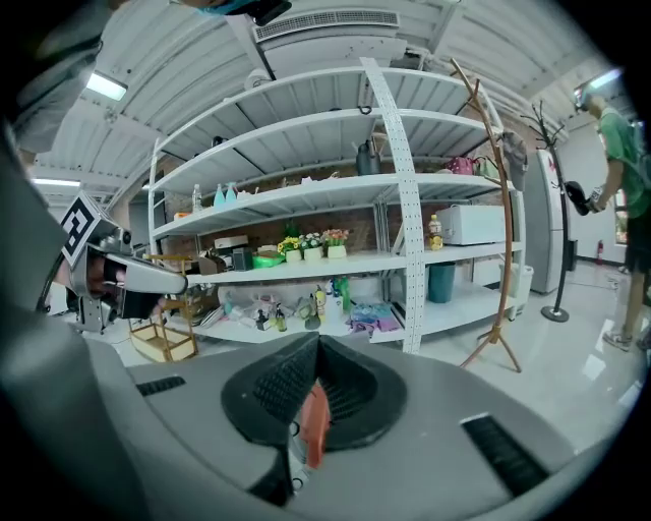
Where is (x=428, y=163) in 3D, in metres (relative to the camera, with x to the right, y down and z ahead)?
(1.033, -0.936, 1.169)

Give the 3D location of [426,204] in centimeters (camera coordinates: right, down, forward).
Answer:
(97.7, -52.2, 122.8)

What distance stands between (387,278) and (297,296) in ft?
2.78

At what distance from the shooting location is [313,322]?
0.97 m

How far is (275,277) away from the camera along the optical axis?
81.5cm

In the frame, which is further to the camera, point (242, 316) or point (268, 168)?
point (268, 168)

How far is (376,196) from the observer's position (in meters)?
1.05

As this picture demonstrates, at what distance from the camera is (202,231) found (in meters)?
1.42

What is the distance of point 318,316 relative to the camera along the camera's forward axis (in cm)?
104.6

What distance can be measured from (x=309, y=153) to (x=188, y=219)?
1006 mm

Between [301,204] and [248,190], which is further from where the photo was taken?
[248,190]

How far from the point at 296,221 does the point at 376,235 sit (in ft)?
2.39

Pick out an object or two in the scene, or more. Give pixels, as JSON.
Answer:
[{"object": "red vacuum cleaner", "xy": [315, 426]}]

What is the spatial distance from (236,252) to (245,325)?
0.54 meters

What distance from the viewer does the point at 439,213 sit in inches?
36.86

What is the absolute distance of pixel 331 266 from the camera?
2.539 ft

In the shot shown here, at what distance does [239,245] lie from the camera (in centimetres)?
130.9
